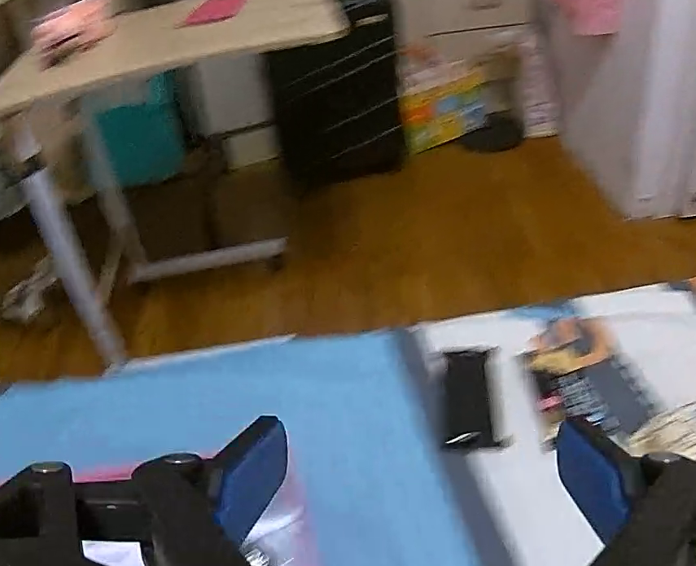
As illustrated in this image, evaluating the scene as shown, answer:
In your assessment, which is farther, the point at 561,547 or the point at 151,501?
the point at 561,547

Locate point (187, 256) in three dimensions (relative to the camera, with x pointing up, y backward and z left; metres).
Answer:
(0.062, -1.422, 0.384)

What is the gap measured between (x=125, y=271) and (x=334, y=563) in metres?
1.12

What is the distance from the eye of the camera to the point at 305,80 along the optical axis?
1.48 meters

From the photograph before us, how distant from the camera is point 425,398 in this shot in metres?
0.57

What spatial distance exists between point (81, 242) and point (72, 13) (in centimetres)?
78.4

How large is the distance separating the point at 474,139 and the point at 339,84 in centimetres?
50.4

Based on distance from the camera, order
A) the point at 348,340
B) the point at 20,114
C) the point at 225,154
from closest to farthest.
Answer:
the point at 348,340
the point at 20,114
the point at 225,154

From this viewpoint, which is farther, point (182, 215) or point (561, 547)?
point (182, 215)

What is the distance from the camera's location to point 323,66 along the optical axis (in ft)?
4.80

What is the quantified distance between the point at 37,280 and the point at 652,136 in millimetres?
1570

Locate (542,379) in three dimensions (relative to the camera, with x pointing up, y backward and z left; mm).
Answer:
(-92, -555, -184)

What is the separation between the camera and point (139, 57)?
2.750ft

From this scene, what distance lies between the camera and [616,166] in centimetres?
145.5

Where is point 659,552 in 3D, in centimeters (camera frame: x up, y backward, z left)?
(-3.6, -6.8, -4.1)

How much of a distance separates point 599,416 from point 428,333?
0.20 metres

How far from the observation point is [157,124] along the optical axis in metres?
1.45

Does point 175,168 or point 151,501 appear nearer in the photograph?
point 151,501

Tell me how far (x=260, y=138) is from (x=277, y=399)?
1.33 metres

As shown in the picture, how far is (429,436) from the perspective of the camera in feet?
1.77

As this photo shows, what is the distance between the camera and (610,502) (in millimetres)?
100

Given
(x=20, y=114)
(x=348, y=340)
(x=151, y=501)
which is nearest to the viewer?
(x=151, y=501)

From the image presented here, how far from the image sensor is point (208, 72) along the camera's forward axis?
63.30 inches
